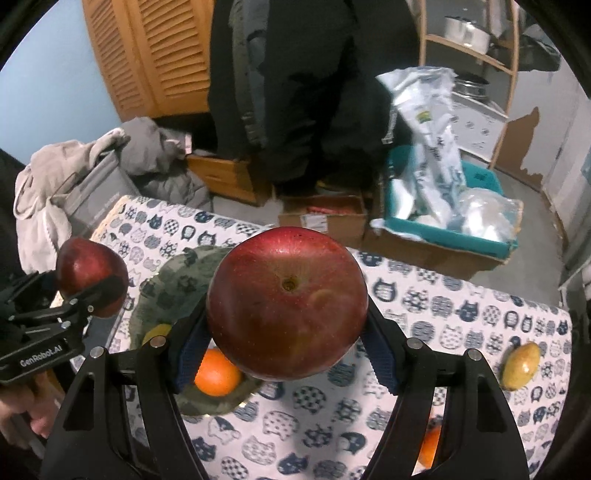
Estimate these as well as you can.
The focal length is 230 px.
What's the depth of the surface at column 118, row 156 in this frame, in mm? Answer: 595mm
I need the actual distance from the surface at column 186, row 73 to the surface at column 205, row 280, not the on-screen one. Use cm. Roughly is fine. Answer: 64cm
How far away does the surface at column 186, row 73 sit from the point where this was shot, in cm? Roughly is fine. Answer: 53cm
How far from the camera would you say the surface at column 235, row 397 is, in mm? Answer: 220mm
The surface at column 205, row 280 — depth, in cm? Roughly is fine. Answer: 36cm
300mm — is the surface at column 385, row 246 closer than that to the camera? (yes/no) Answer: no
